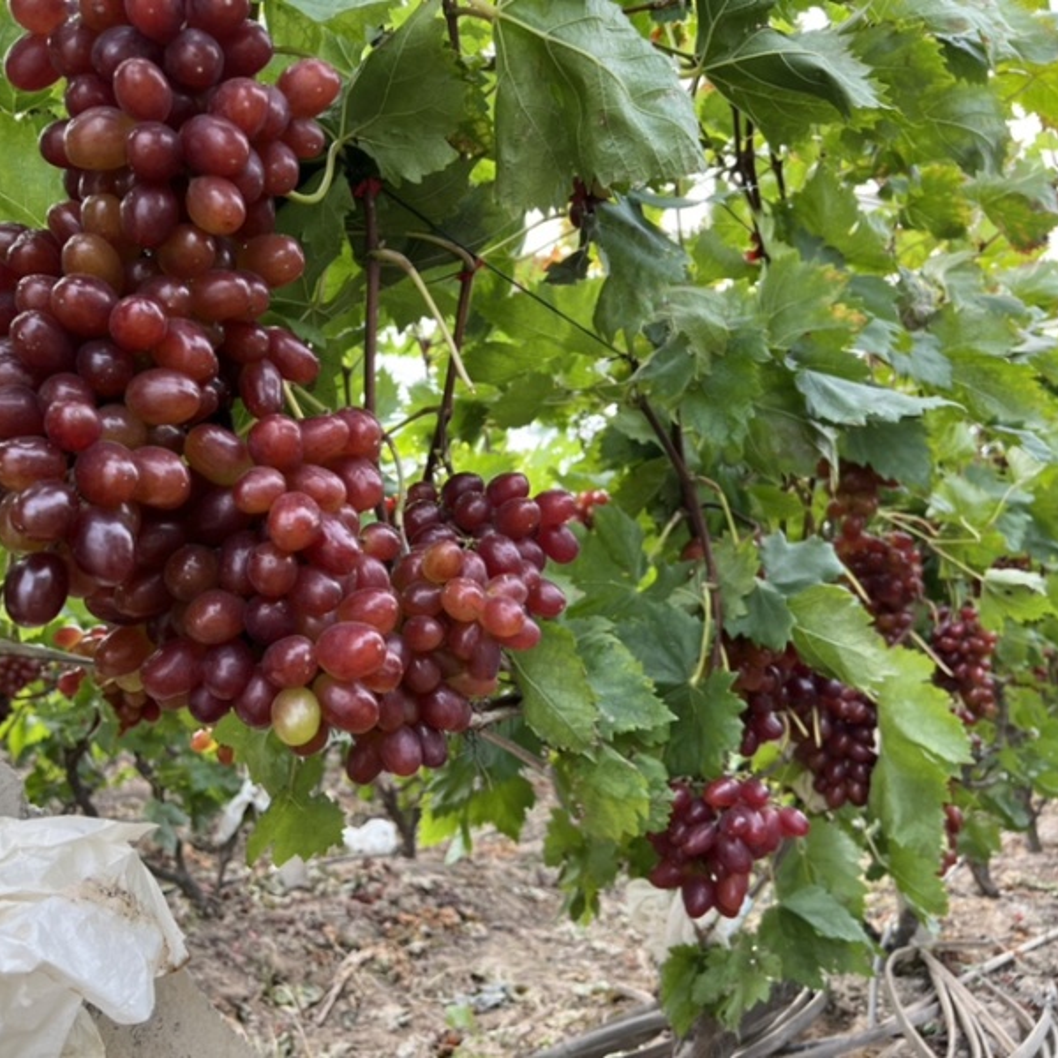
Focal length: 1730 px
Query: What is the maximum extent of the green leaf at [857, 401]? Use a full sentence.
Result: The maximum extent of the green leaf at [857, 401] is roughly 12cm.
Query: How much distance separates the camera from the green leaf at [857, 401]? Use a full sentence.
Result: The green leaf at [857, 401] sits 142cm from the camera.
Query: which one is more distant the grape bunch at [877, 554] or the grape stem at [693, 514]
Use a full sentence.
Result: When the grape bunch at [877, 554] and the grape stem at [693, 514] are compared by camera distance, the farther is the grape bunch.
